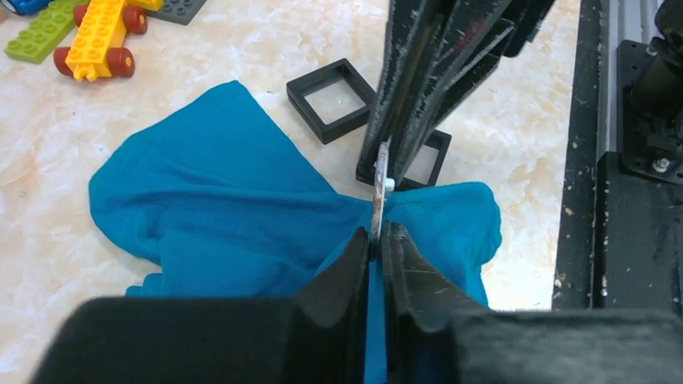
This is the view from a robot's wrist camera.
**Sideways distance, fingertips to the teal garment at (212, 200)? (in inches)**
left: 5.4 in

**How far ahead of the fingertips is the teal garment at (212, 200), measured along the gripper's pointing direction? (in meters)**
0.115 m

